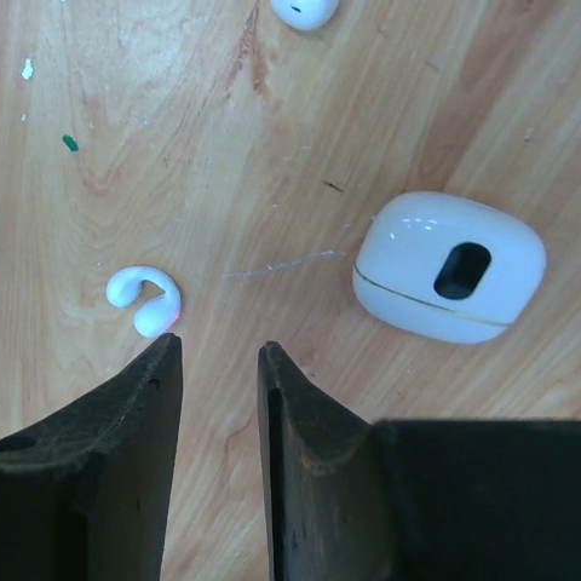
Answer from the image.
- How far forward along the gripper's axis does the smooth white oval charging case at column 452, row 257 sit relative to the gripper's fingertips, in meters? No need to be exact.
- 0.02 meters
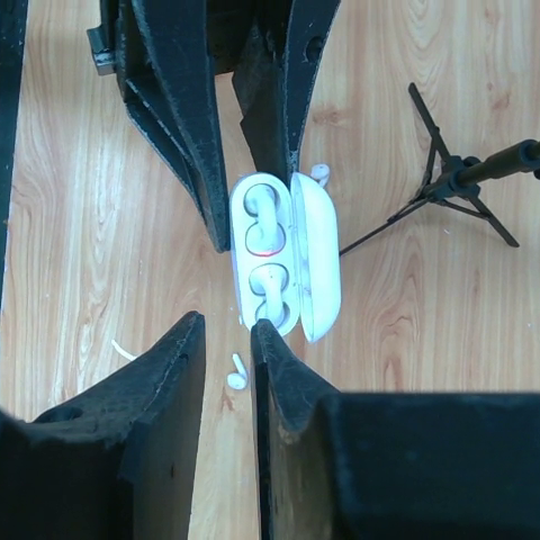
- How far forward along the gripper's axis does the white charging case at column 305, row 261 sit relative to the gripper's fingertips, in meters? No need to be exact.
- 0.03 meters
